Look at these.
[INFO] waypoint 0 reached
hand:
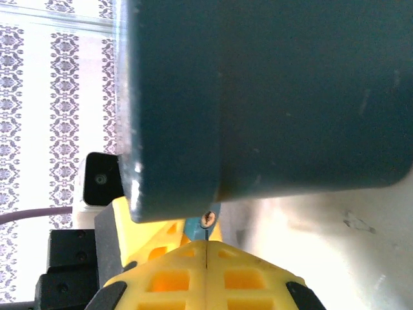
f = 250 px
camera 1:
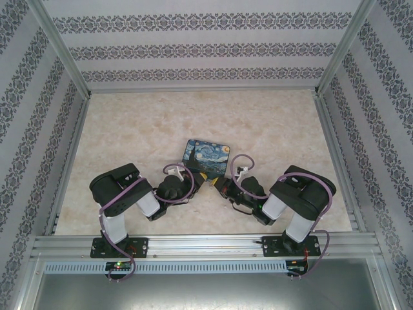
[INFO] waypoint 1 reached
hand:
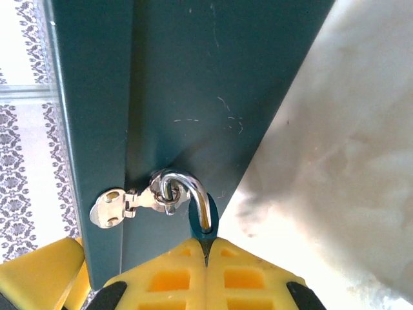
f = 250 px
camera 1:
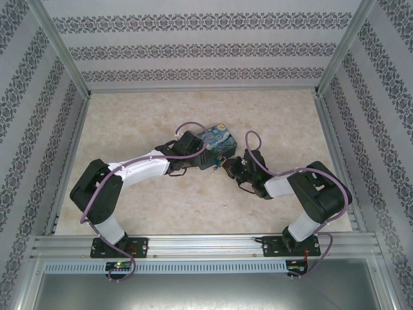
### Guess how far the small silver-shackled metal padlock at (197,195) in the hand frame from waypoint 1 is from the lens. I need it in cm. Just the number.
8.9

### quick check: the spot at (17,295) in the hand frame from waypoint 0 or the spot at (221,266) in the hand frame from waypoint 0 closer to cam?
spot at (221,266) in the hand frame from waypoint 0

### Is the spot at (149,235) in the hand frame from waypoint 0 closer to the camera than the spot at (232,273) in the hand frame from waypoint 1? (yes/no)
No

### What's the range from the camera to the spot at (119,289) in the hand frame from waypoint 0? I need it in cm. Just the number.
6.1

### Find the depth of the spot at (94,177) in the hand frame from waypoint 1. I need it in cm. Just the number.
7.8

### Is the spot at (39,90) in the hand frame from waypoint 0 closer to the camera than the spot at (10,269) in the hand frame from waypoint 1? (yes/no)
No

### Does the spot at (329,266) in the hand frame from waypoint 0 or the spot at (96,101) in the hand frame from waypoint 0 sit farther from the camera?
spot at (96,101) in the hand frame from waypoint 0

